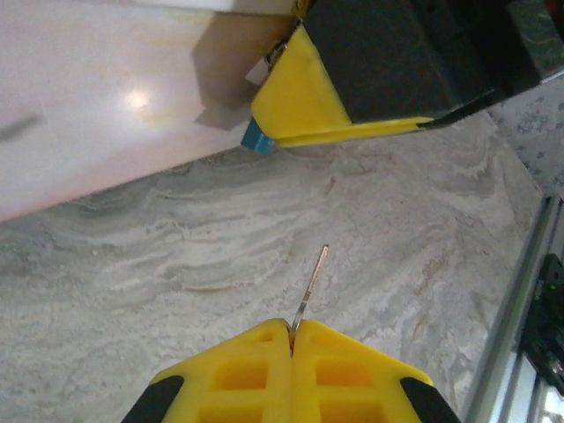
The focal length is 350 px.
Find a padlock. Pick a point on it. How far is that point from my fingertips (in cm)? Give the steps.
Where the fingertips would meet: at (291, 342), depth: about 9.3 cm
Padlock: at (256, 138), depth: about 13.8 cm
Ahead = object depth - fingertip depth = 13.8 - 9.3 = 4.5 cm
Right of the fingertips: about -1.3 cm
Down from the fingertips: about -6.4 cm
Total distance = sqrt(ahead^2 + right^2 + down^2) = sqrt(4.5^2 + (-1.3)^2 + (-6.4)^2) = 7.9 cm
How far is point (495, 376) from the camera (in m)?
0.30
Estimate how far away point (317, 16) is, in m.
0.11
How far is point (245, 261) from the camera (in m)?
0.21
